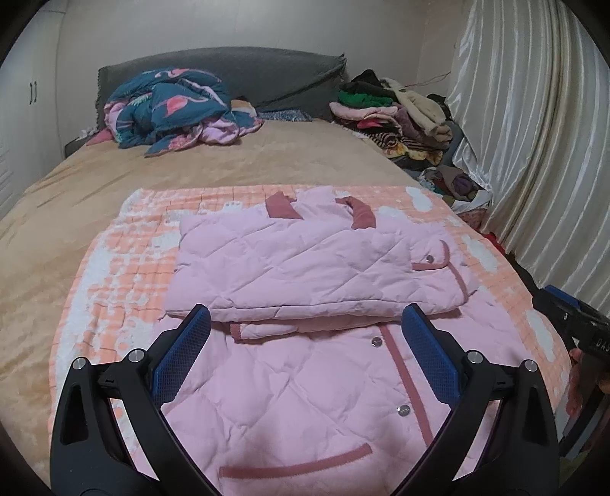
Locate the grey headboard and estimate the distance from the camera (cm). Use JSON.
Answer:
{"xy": [266, 72], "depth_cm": 150.4}

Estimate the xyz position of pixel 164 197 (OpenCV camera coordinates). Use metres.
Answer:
(-0.361, -0.116, 0.523)

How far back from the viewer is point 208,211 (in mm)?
493

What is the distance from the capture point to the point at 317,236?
34.0cm

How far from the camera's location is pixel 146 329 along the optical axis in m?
0.254

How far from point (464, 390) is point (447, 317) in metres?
0.318

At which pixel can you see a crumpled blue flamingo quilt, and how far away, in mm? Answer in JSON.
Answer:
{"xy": [175, 111], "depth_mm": 824}

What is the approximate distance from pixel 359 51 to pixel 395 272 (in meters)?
2.305

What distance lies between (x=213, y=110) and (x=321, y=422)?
1.137 meters

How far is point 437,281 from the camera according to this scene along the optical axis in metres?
0.317

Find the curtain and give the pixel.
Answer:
[534,152]

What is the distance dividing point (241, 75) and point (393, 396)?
6.691 feet

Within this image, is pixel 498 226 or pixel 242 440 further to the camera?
pixel 498 226

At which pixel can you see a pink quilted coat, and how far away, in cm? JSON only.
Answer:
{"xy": [305, 267], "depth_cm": 29.0}

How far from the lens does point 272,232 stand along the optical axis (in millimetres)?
337

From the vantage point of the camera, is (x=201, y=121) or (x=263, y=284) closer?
(x=263, y=284)

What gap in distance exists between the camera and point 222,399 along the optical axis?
0.187 meters

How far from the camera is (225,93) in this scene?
3.679ft

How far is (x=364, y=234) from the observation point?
1.171 feet

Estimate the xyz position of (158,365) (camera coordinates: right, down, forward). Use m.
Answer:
(-0.050, 0.043, 0.062)
